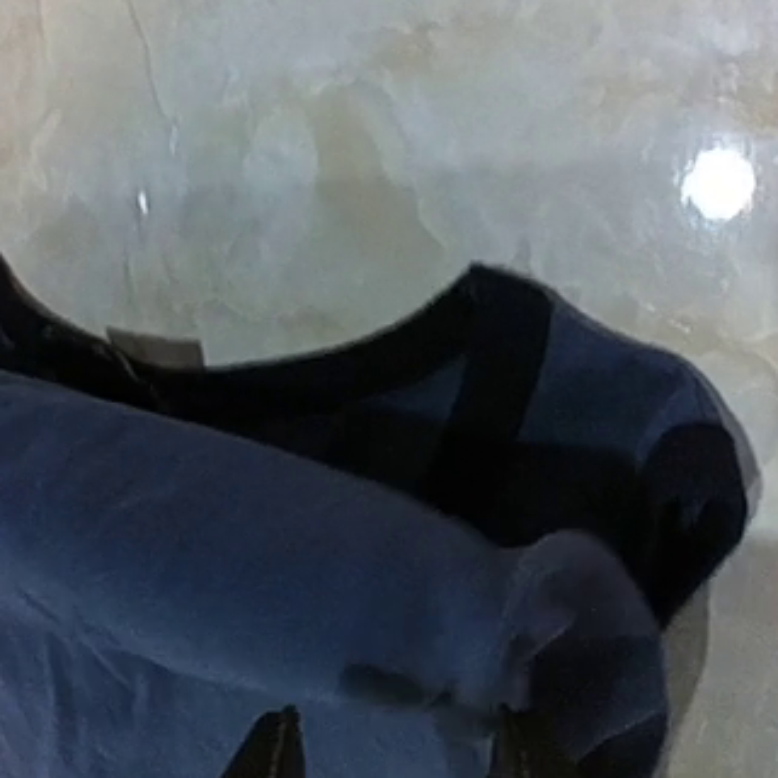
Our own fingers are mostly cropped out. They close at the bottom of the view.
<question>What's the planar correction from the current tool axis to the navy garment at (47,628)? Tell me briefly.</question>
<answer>Move 10.9 cm to the left and 10.0 cm down.</answer>
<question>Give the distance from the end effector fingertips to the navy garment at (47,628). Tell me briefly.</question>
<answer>18.5 cm away.</answer>
